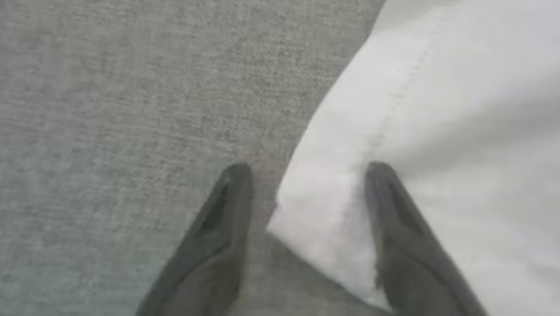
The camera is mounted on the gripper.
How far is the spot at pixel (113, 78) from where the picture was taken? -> Roughly 10.3 cm from the viewpoint.
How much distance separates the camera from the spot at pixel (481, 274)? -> That's 9.5 cm.
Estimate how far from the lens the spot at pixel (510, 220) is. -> It's 10.1 cm away.
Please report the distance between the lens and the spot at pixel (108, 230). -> The camera is 9.1 cm from the spot at pixel (108, 230).
